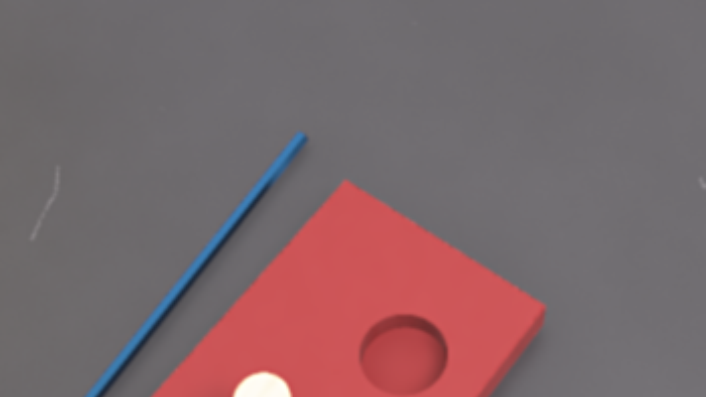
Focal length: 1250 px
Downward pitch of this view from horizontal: 59°
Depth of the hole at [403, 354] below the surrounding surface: 0.7 centimeters
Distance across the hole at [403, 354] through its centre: 1.9 centimeters
